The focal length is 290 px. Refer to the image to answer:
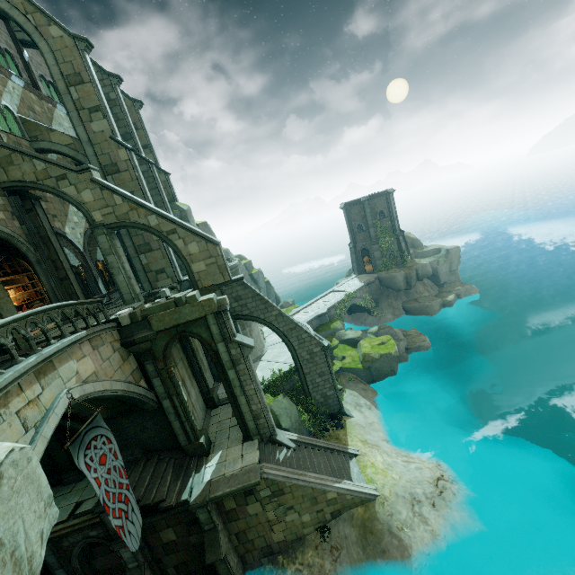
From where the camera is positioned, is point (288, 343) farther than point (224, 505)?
Yes

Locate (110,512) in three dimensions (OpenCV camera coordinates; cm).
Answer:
(-569, 725, 927)

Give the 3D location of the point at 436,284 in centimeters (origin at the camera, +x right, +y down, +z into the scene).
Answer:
(1970, -42, 3809)

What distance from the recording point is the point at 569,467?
1502 centimetres

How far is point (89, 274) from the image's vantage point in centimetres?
1967

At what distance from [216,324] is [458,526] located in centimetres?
1437

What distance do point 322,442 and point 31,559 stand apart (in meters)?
14.2

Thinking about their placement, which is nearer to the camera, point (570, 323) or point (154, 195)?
point (154, 195)

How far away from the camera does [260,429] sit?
14.8 m

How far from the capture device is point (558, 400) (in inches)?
999

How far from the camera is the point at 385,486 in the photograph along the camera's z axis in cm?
1434

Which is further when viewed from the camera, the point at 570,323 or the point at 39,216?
the point at 570,323

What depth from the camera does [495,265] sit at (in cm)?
6372

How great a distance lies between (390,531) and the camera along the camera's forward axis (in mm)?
12977

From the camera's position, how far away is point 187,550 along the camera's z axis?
41.9 ft

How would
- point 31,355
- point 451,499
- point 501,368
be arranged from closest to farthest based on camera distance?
point 31,355 < point 451,499 < point 501,368

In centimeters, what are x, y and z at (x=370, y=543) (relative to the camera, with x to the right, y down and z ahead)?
(374, 1151, 1295)

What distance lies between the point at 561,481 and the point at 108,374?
21918mm

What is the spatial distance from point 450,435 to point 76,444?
20.2m

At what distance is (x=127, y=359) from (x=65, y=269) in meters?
7.29

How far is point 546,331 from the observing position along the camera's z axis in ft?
111

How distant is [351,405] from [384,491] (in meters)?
7.25

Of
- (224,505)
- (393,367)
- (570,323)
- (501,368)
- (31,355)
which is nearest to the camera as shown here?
(31,355)
